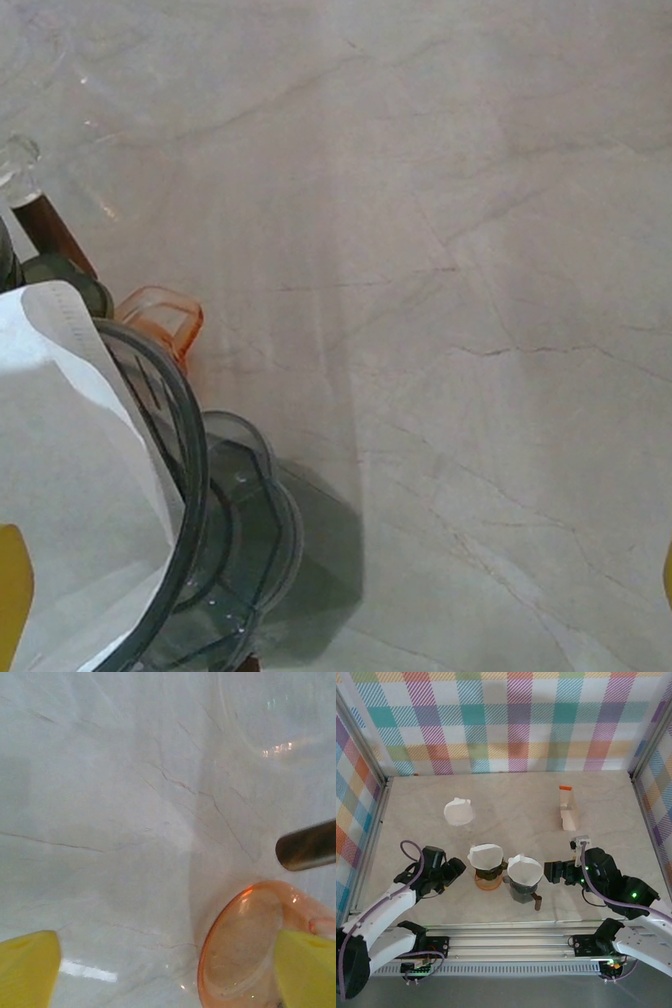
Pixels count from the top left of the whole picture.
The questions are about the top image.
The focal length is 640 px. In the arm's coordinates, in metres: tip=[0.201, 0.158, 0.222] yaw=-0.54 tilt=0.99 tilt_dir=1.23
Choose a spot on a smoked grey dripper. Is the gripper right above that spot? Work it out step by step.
Smoked grey dripper: at (220, 547)
Where the gripper would land: (489, 623)
Gap right in the image: about -0.078 m
Gap up in the image: about 0.022 m
Image right, in the arm's axes = (cos(yaw), sin(yaw)) = (cos(-0.54), sin(-0.54)) = (0.858, -0.514)
Image up, in the arm's axes = (-sin(yaw), cos(yaw)) = (0.514, 0.858)
Move = gap right * image right + gap up * image up = -0.078 * (0.858, -0.514) + 0.022 * (0.514, 0.858) = (-0.056, 0.059) m
New position = tip + move = (0.201, 0.158) + (-0.056, 0.059) = (0.145, 0.217) m
Length of the move = sqrt((-0.056)^2 + 0.059^2) = 0.081 m
Lined up (within 0.02 m)? 0.081 >= 0.02, so no
